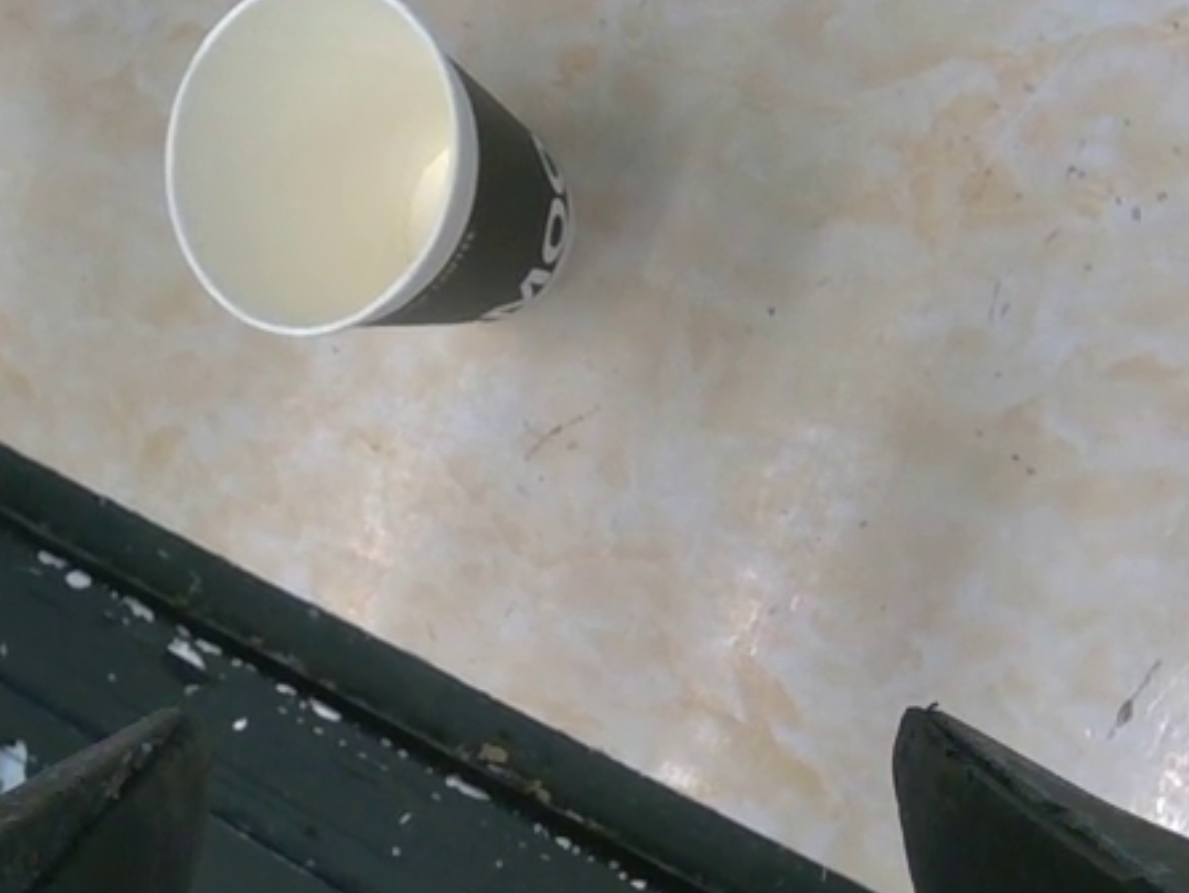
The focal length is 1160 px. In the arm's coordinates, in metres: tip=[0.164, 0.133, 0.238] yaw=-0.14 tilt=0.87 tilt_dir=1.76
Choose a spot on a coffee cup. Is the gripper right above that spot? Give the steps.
Coffee cup: pixel (356, 151)
Going straight down, the gripper lands at: (824, 594)
Gap right in the picture ≈ -0.139 m
Gap up in the picture ≈ 0.138 m
Picture right, in the arm's axes = (cos(yaw), sin(yaw)) = (cos(-0.14), sin(-0.14)) = (0.990, -0.140)
Picture up, in the arm's axes = (-sin(yaw), cos(yaw)) = (0.140, 0.990)
Move = gap right * picture right + gap up * picture up = -0.139 * (0.990, -0.140) + 0.138 * (0.140, 0.990) = (-0.118, 0.156) m
New position = tip + move = (0.164, 0.133) + (-0.118, 0.156) = (0.046, 0.289) m
Distance to move = sqrt((-0.118)^2 + 0.156^2) = 0.196 m
Lined up (within 0.02 m)? 0.196 >= 0.02, so no
